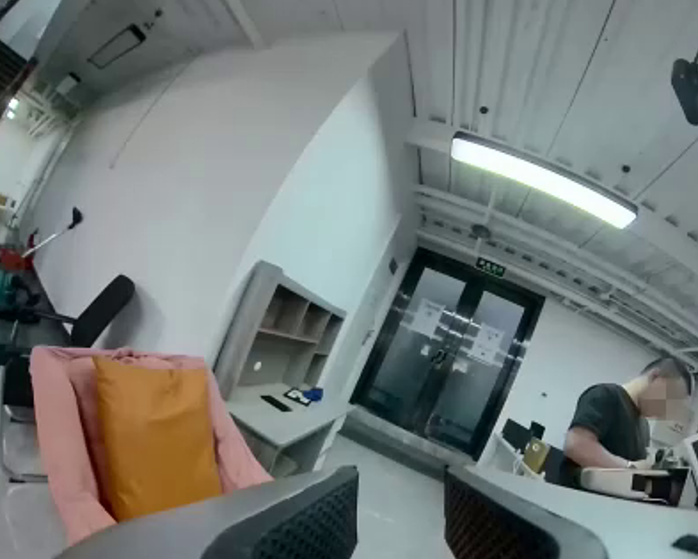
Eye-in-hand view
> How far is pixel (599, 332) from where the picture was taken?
253.0cm.
